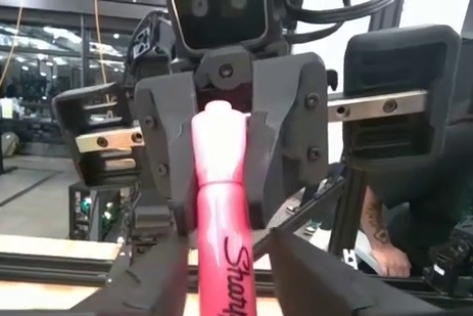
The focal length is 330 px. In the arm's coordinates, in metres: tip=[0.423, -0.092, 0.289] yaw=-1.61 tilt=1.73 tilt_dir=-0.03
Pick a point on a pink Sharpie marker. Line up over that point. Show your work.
Pink Sharpie marker: pixel (220, 255)
Spot straight below the gripper: (231, 244)
Offset right in the picture ≈ -0.005 m
Offset up in the picture ≈ -0.014 m
Picture right, in the arm's axes = (cos(yaw), sin(yaw)) = (cos(-1.61), sin(-1.61)) = (-0.039, -0.999)
Picture up, in the arm's axes = (-sin(yaw), cos(yaw)) = (0.999, -0.039)
Move = offset right · picture right + offset up · picture up = -0.005 · (-0.039, -0.999) + (-0.014) · (0.999, -0.039) = (-0.014, 0.006) m
New position = tip + move = (0.423, -0.092) + (-0.014, 0.006) = (0.409, -0.086) m
Length of the move = √((-0.014)² + 0.006²) = 0.015 m
Lined up already (within 0.02 m)? 0.015 < 0.02, so yes
